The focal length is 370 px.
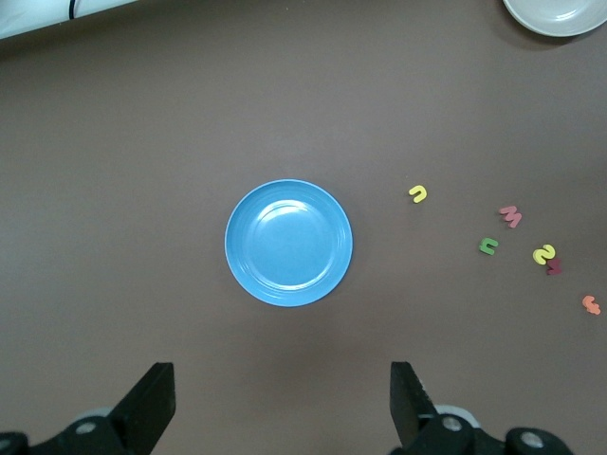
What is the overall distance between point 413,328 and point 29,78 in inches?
29.10

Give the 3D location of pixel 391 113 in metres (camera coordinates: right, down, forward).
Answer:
(0.134, -0.188, 0.581)

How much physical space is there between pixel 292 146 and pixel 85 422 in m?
0.519

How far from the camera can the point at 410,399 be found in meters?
0.120

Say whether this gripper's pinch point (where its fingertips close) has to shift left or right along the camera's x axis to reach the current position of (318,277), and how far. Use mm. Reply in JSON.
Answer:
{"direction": "right", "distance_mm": 29}

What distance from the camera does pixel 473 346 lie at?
0.596 metres

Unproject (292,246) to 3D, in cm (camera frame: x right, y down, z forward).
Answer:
(-2.2, 2.4, 58.6)

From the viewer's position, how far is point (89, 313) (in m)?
0.603

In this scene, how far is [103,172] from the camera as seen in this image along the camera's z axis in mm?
591

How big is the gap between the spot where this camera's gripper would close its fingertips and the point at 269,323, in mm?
447

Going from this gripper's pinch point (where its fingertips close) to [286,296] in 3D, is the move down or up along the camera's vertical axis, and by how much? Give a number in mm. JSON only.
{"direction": "down", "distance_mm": 39}

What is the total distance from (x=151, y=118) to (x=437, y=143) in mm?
460

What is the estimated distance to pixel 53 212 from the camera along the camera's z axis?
1.955ft

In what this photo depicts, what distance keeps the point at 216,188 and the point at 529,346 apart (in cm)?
57.1

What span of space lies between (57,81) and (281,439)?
0.690m

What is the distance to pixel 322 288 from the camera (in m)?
0.576

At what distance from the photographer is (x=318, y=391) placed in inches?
23.76

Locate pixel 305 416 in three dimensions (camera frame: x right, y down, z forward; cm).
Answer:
(-0.1, 30.6, 60.6)

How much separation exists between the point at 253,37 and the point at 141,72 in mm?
188

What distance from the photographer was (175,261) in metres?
0.597

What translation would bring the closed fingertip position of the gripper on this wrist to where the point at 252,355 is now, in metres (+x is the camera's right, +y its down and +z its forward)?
(-0.078, 0.142, 0.438)

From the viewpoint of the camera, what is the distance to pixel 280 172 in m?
0.588
